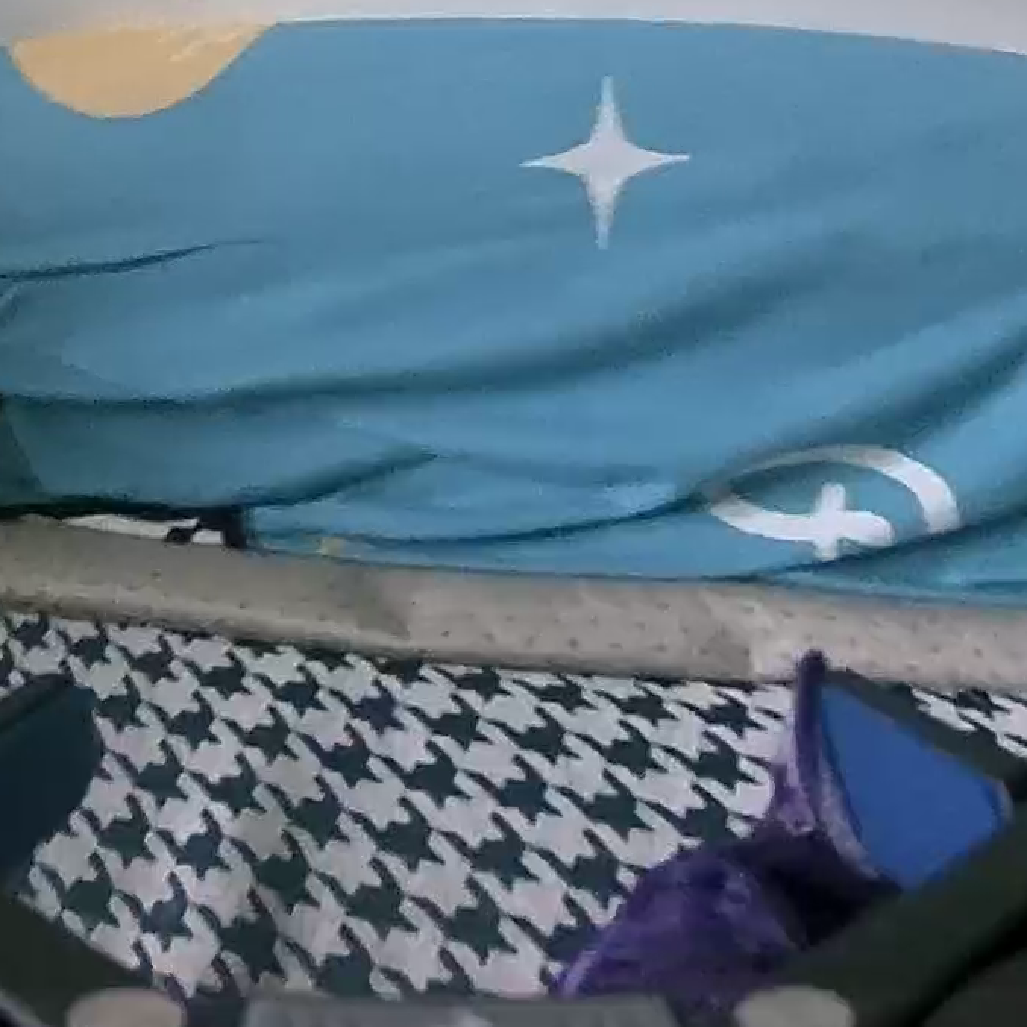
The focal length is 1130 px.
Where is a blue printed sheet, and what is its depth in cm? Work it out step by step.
Pixel: (586, 346)
Edge pixels: (433, 20), (434, 565)
Size in pixels = √((434 − 433)² + (565 − 20)²) = 545 px
Real size ≈ 18.1 cm
Distance = focal length × real size ÷ size in pixels = 1130 × 18.1 ÷ 545 = 37.5 cm
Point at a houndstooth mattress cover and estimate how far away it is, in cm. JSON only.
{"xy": [281, 786], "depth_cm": 29.3}
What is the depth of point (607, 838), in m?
0.27
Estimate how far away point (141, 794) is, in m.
0.29
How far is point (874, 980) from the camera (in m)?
0.06
